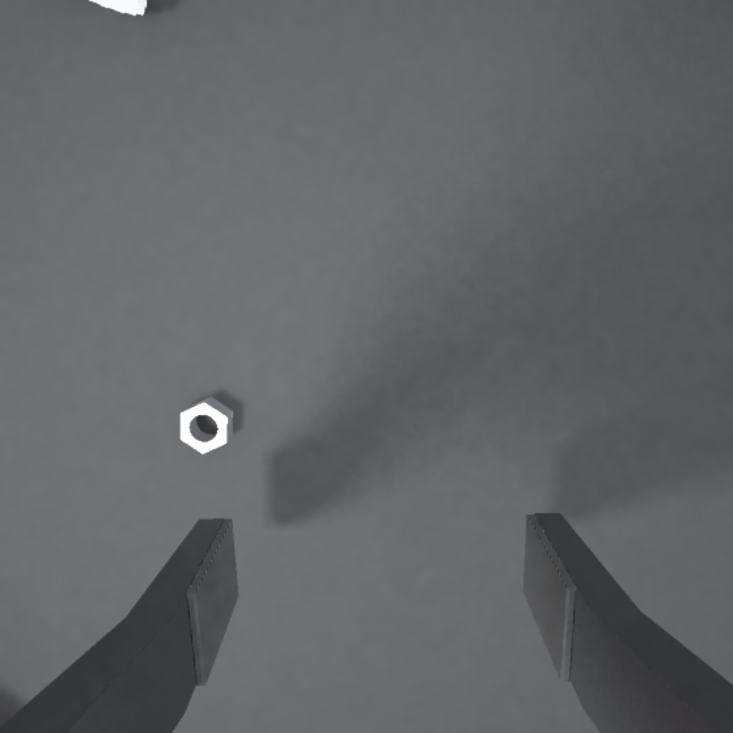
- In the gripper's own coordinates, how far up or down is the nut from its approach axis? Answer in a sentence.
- The nut is 1.8 centimeters up.
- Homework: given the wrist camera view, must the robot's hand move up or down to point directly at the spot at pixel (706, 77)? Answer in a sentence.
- Move the hand up.
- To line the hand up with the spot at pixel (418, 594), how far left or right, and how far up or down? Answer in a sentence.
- The move is 0.9 centimeters to the right and 2.1 centimeters down.
